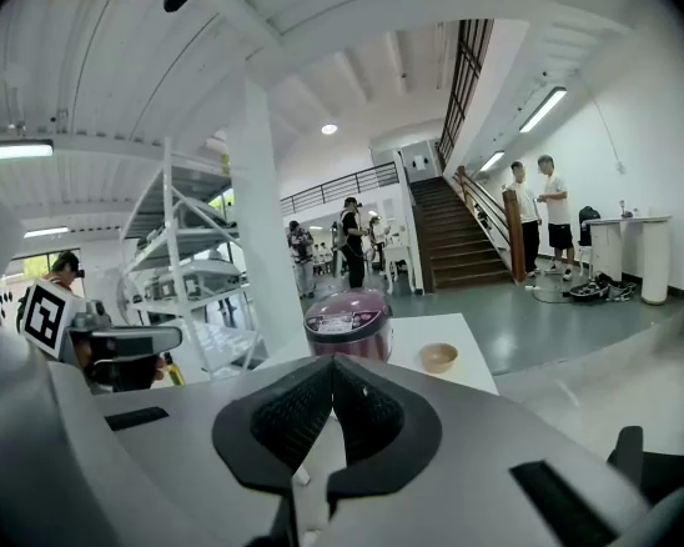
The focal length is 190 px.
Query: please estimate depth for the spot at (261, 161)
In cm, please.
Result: 112.8 cm
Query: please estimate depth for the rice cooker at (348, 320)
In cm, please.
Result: 47.5 cm
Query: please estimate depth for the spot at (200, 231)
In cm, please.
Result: 96.6 cm
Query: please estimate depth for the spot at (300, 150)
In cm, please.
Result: 697.2 cm
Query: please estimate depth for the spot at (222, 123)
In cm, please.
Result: 126.4 cm
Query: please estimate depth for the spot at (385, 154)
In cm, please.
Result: 630.0 cm
